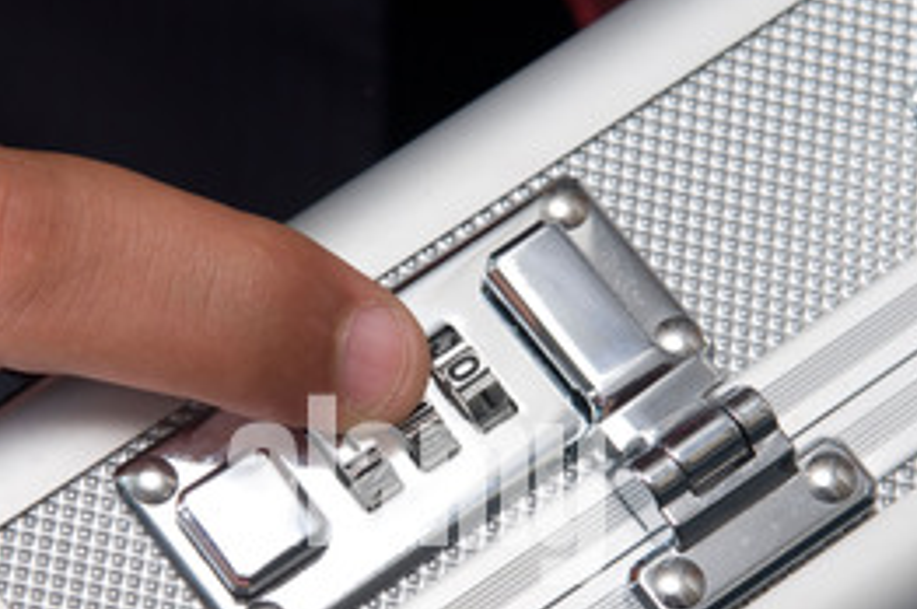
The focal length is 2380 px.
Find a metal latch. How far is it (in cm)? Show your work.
Location: (670, 418)
Opposite edges: (537, 225), (782, 568)
Apparent size = √((782 - 537)² + (568 - 225)²) = 422 px
Actual size ≈ 5.0 cm
Depth = focal length · actual size / apparent size = 2380 · 5.0 / 422 = 28.2 cm
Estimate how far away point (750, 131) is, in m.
0.294
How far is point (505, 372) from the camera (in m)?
0.285
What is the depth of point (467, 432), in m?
0.284
